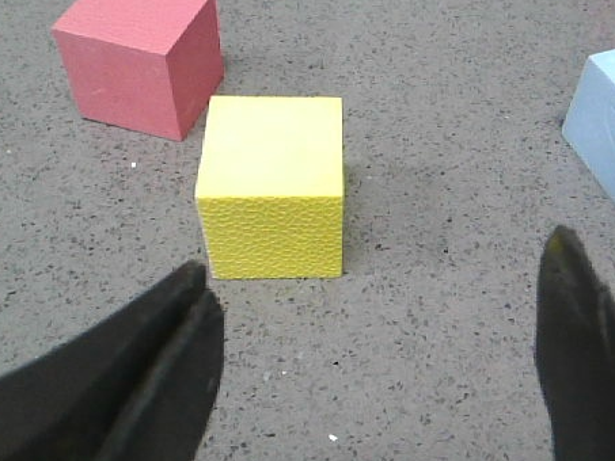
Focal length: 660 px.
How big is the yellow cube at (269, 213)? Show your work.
Physical span ≈ 8.3 cm
Edges: (269, 98), (269, 277)
Apparent span = 277 - 98 = 179 px
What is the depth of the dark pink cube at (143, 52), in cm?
35.1
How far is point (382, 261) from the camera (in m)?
0.33
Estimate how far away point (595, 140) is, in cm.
36.7
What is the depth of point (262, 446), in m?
0.26
